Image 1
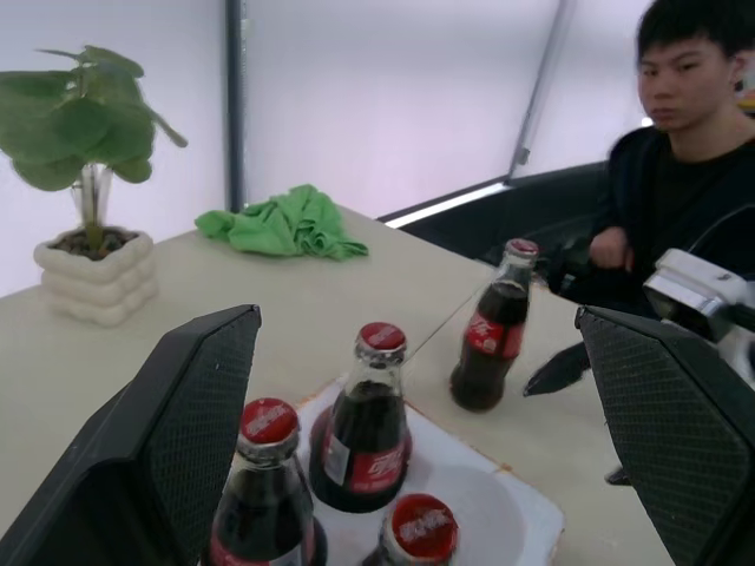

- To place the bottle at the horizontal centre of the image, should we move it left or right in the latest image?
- Left
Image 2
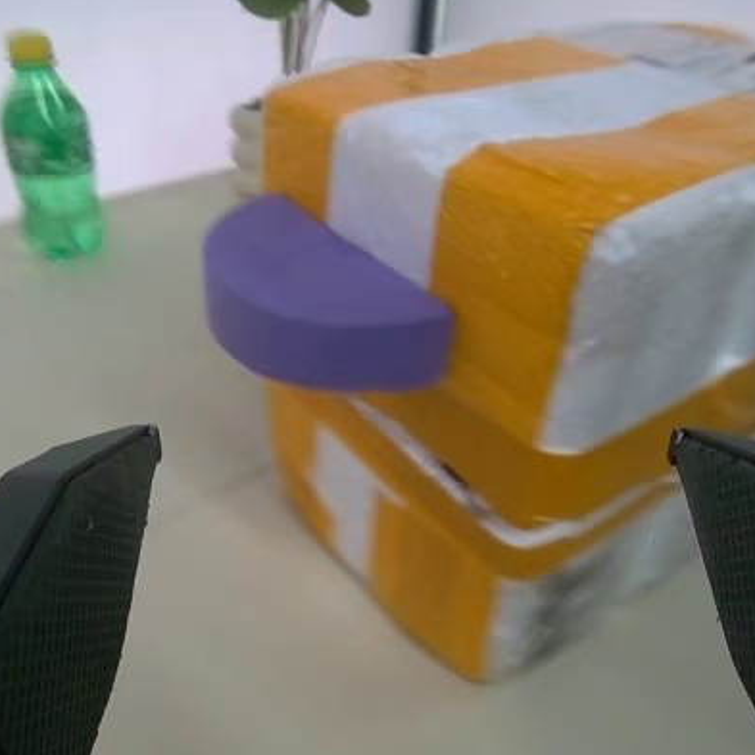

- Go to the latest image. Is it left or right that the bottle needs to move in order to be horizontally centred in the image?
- Right
